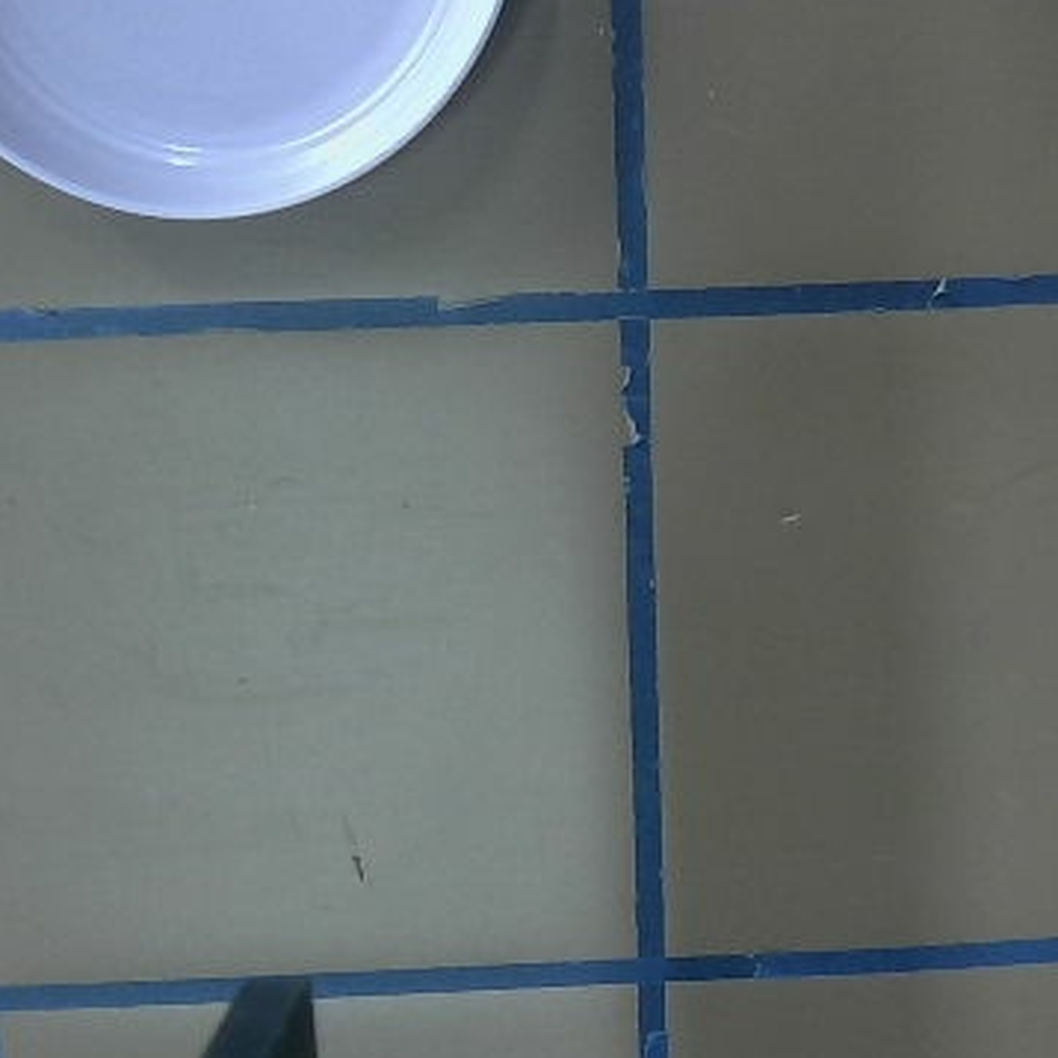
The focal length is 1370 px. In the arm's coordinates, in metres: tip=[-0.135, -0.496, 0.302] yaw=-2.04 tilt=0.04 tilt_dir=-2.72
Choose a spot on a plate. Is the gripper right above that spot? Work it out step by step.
Plate: pixel (193, 7)
Spot straight below the gripper: (630, 553)
Gap right in the image ≈ -0.134 m
Gap up in the image ≈ 0.179 m
Image right, in the arm's axes = (cos(yaw), sin(yaw)) = (cos(-2.04), sin(-2.04)) = (-0.452, -0.892)
Image up, in the arm's axes = (-sin(yaw), cos(yaw)) = (0.892, -0.452)
Move = gap right · image right + gap up · image up = -0.134 · (-0.452, -0.892) + 0.179 · (0.892, -0.452) = (0.220, 0.039) m
Target = tip + move = (-0.135, -0.496) + (0.220, 0.039) = (0.085, -0.457) m
Distance to move = √(0.220² + 0.039²) = 0.223 m
Lined up (within 0.02 m)? 0.223 ≥ 0.02, so no
